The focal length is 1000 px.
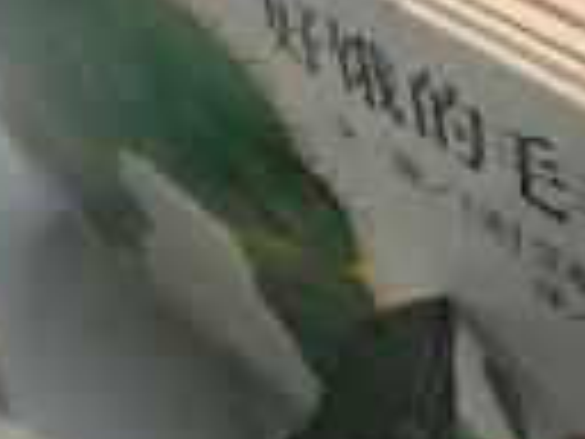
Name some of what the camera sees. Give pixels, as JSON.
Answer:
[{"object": "book", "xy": [486, 185]}]

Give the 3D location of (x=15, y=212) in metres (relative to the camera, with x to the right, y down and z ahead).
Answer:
(-0.062, -0.001, 0.258)

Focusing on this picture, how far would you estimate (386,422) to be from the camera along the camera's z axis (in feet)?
0.252

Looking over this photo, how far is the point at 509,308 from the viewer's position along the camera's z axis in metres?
0.085

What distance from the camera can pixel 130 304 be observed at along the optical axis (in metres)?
0.233

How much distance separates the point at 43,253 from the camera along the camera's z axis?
248 mm

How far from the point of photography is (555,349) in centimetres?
8.3

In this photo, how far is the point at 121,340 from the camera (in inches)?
8.90

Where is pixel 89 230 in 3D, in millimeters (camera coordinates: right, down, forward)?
(-42, 3, 236)

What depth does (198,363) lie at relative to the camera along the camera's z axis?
8.58 inches

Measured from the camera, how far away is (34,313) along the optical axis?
0.237 meters
